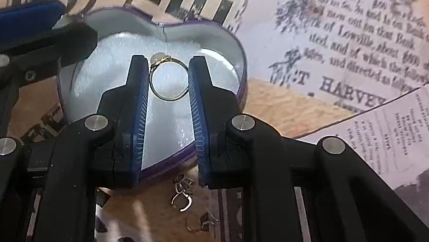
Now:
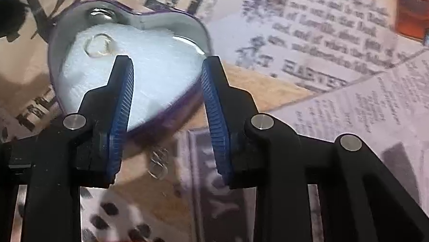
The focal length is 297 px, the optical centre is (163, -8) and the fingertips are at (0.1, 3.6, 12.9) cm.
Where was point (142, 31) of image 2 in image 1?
[165, 42]
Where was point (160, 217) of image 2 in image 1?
out of view
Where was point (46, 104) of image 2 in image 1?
[56, 125]
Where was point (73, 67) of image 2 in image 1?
[86, 84]
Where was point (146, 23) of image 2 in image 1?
[169, 34]
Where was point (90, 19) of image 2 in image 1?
[106, 28]
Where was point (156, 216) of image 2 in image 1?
out of view
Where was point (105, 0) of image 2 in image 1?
[122, 7]
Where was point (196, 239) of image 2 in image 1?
out of view
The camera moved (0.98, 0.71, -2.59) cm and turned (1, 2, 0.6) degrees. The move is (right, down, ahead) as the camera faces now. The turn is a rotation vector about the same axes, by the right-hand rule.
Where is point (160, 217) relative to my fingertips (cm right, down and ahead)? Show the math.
Match in image 1: out of view, so can't triangulate
Depth by eye ≈ 12.9 cm
Right of the camera ≈ -0.1 cm
Down from the camera ≈ 12.3 cm
Offset = (right, down, depth) − fingertips = (-0.1, 12.3, 12.9) − (0.1, 3.6, 12.9) = (-0.2, 8.7, 0.0) cm
Would closing now pinch that exact spot? no
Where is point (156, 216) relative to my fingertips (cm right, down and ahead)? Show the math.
Match in image 1: out of view, so can't triangulate
Depth by eye ≈ 13.0 cm
Right of the camera ≈ -0.4 cm
Down from the camera ≈ 12.4 cm
Offset = (right, down, depth) − fingertips = (-0.4, 12.4, 13.0) − (0.1, 3.6, 12.9) = (-0.5, 8.8, 0.1) cm
Would closing now pinch that exact spot? no
